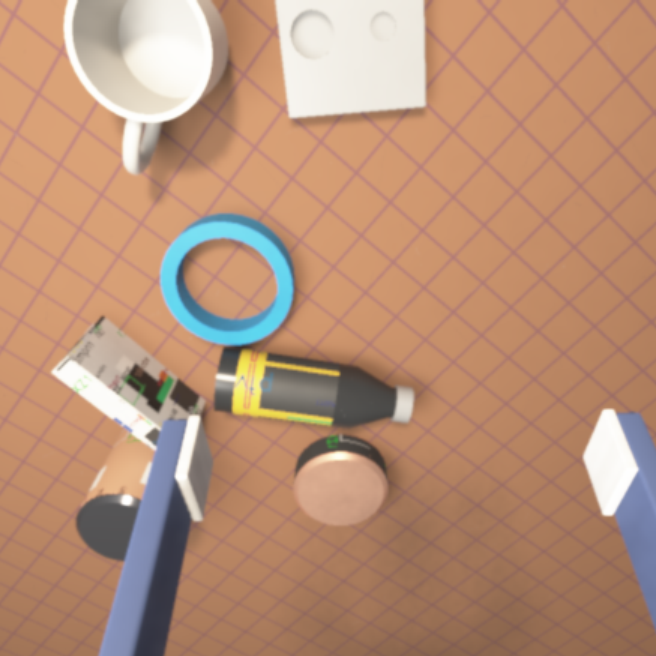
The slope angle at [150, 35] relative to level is 0 degrees.
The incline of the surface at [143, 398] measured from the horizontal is 90 degrees.
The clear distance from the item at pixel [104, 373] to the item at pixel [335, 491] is 3.9 in.
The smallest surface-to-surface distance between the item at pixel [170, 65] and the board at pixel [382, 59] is 1.3 in.
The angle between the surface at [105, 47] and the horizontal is 87 degrees.
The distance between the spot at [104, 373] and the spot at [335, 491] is 8.6 in.
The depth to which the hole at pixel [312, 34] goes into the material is 0.3 in.
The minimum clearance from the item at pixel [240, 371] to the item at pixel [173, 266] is 0.2 in.
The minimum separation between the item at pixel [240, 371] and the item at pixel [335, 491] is 1.1 in.
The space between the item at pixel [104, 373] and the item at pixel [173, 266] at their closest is 2.1 in.
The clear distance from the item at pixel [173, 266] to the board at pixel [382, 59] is 3.1 in.
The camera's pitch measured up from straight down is 26 degrees.
